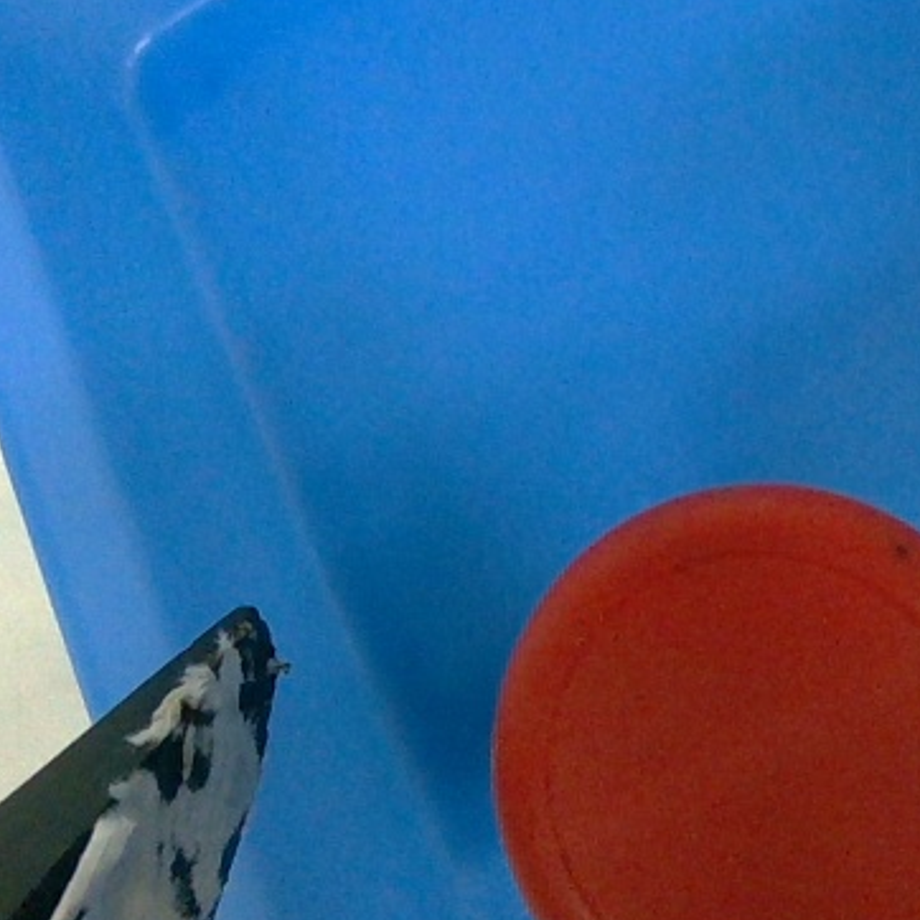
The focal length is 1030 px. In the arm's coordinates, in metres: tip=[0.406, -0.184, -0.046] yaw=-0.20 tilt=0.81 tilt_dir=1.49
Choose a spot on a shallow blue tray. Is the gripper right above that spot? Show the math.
Shallow blue tray: at (446, 169)
Spot straight below the gripper: (705, 641)
Gap right in the image ≈ -0.040 m
Gap up in the image ≈ 0.078 m
Image right, in the arm's axes = (cos(yaw), sin(yaw)) = (cos(-0.20), sin(-0.20)) = (0.980, -0.199)
Image up, in the arm's axes = (-sin(yaw), cos(yaw)) = (0.199, 0.980)
Move = gap right · image right + gap up · image up = -0.040 · (0.980, -0.199) + 0.078 · (0.199, 0.980) = (-0.024, 0.084) m
Goal = tip + move = (0.406, -0.184) + (-0.024, 0.084) = (0.382, -0.100) m
Distance to move = √((-0.024)² + 0.084²) = 0.087 m
Lined up (within 0.02 m)? 0.087 ≥ 0.02, so no
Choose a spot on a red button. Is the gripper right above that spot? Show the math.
Red button: at (778, 758)
Spot straight below the gripper: (705, 641)
Gap right in the image ≈ 0.007 m
Gap up in the image ≈ -0.009 m
Image right, in the arm's axes = (cos(yaw), sin(yaw)) = (cos(-0.20), sin(-0.20)) = (0.980, -0.199)
Image up, in the arm's axes = (-sin(yaw), cos(yaw)) = (0.199, 0.980)
Move = gap right · image right + gap up · image up = 0.007 · (0.980, -0.199) + (-0.009) · (0.199, 0.980) = (0.005, -0.010) m
Goal = tip + move = (0.406, -0.184) + (0.005, -0.010) = (0.411, -0.194) m
Distance to move = √(0.005² + (-0.010)²) = 0.011 m
Lined up (within 0.02 m)? 0.011 < 0.02, so yes
